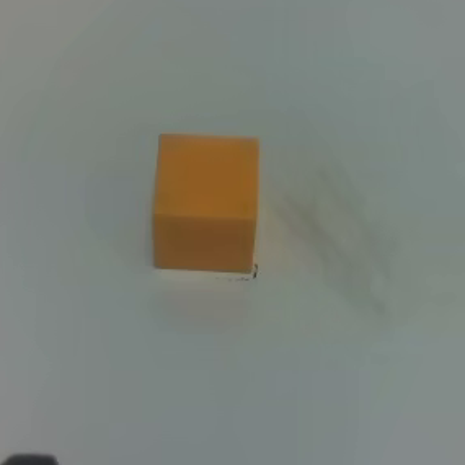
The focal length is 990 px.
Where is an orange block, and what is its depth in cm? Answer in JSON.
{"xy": [206, 191], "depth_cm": 29.3}
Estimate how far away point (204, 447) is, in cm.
29.0
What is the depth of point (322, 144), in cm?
35.2
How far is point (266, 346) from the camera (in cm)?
30.8
